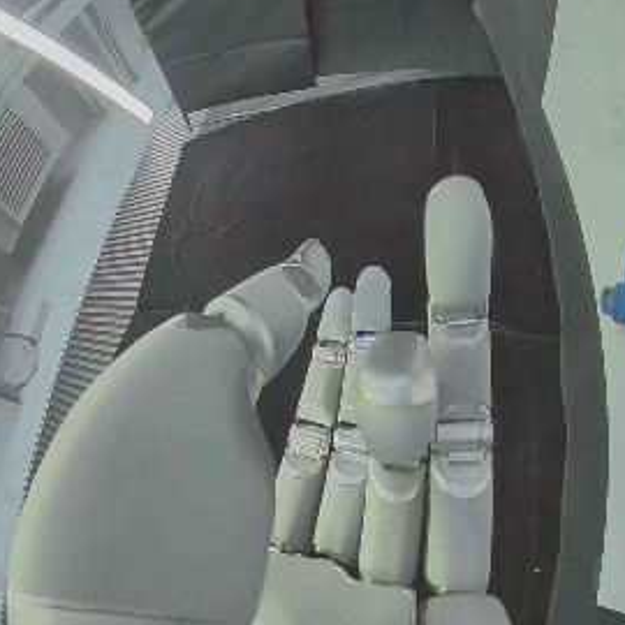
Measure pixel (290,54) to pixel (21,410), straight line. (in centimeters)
About 179.3 cm apart.
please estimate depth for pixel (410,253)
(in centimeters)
It's 85.6 cm away.
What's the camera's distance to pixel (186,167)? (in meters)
Maybe 1.264 m.
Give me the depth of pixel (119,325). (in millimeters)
Close to 1057 mm.
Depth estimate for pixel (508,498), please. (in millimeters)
I'd say 586 mm.
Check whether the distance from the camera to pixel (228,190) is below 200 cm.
yes
